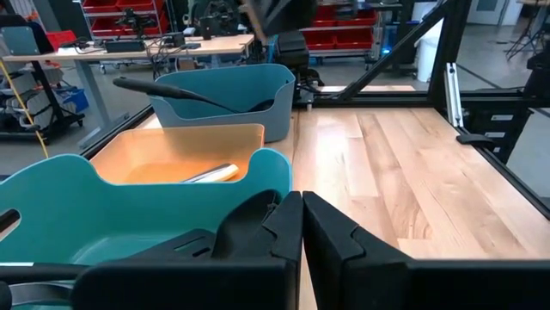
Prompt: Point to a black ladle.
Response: x=172, y=93

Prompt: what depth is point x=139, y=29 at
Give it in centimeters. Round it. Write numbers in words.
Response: Two hundred fifty-five centimetres.

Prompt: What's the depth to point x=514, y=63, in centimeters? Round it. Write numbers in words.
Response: Three hundred fifty-nine centimetres.

